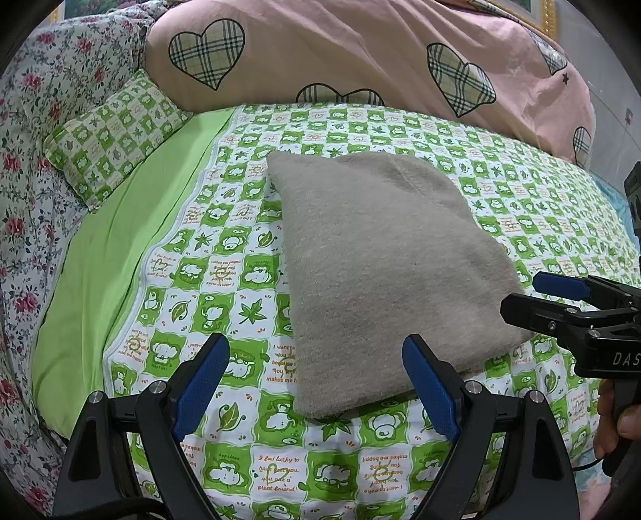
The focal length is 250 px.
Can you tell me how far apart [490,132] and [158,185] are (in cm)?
79.1

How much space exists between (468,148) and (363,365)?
50.5 cm

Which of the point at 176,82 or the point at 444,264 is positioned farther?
the point at 176,82

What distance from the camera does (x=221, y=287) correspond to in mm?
247

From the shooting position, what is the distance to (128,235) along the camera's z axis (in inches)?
11.72

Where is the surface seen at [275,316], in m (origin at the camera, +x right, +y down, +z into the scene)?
(-0.039, 0.045, 0.227)

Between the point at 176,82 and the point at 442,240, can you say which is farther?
the point at 176,82

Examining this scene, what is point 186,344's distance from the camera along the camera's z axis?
0.671 ft

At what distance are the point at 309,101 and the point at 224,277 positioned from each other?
478mm

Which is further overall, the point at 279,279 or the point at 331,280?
the point at 279,279

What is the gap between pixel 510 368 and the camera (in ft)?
0.59

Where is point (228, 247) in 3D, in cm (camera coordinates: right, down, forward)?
(-10.5, -2.4, 28.1)

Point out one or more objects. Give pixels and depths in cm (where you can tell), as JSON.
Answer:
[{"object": "green-and-white checked bedsheet", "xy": [240, 248], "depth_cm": 28.0}, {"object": "floral quilt", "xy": [27, 160]}, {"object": "beige knit garment", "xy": [385, 272], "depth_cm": 19.6}, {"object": "small green checked pillow", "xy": [111, 144]}, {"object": "plain green sheet strip", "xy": [119, 248], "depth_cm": 28.1}]

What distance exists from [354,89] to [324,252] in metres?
0.48

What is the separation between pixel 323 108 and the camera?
47.5 centimetres

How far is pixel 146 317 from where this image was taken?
0.711 feet

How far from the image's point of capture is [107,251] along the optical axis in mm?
280

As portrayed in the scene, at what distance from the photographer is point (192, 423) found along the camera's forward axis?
0.230 feet
